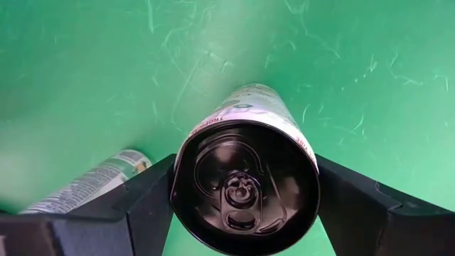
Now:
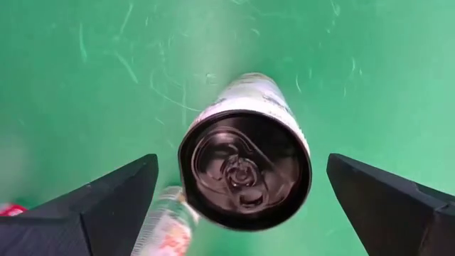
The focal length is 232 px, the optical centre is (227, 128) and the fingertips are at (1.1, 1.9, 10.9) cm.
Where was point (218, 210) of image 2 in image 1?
[198, 218]
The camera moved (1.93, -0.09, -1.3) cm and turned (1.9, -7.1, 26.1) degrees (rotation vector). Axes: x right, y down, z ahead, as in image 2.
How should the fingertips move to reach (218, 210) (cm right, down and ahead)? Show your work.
Match in image 1: (198, 218)
Lens distortion: small
Without the rotation = (198, 218) rotated by (-1.9, 7.1, -26.1) degrees = (271, 224)
Parallax in x = 271 - 218 = 53 px
Pixels from centre = 271 - 227 = 44 px
Depth = (focal length * move right - pixels from centre * move ahead) / parallax = (232 * 1.93 - 44 * (-1.3)) / 53 = (447.76 - (-57.2)) / 53 = 504.96 / 53 = 9.5 cm
Right of the camera = (x - centre x) * depth / focal length = (218 - 227) * 9.5 / 232 = -0.4 cm
Down from the camera = (y - centre y) * depth / focal length = (210 - 128) * 9.5 / 232 = 3.4 cm
From the fingertips = (right, down, depth) - fingertips = (-0.4, 3.4, 9.5) - (1.1, 1.9, 10.9) = (-1.5, 1.5, -1.4) cm
Is that point where the fingertips would close? yes
